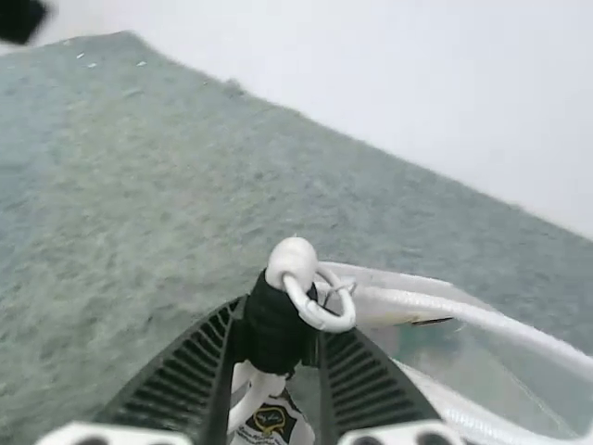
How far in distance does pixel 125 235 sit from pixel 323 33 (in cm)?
33.2

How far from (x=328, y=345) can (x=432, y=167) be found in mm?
436

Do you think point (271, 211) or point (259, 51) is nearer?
point (271, 211)

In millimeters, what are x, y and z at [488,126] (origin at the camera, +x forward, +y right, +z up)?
(439, 192, 101)

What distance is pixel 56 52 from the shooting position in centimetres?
59.9

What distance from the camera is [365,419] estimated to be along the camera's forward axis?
0.275 ft

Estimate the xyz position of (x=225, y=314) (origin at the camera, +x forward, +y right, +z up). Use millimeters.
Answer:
(123, -23, -27)

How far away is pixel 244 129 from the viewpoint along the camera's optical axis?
513 mm

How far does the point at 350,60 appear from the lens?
0.501 metres

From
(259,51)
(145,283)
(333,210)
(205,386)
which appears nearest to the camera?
(205,386)

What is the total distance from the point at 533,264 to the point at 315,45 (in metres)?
0.352

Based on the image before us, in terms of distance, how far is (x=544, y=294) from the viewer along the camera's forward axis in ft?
1.251

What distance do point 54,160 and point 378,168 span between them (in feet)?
1.142

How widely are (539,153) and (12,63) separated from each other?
0.652 m

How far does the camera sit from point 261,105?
0.573m

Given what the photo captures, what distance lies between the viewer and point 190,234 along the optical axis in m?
0.363

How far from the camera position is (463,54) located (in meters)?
0.421

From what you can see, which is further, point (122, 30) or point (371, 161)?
point (122, 30)

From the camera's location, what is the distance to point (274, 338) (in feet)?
0.379

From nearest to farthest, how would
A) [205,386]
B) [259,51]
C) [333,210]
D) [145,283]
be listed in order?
1. [205,386]
2. [145,283]
3. [333,210]
4. [259,51]

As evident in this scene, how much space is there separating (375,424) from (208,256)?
28.1cm

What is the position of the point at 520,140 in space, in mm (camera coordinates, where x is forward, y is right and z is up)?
(427, 219, 84)
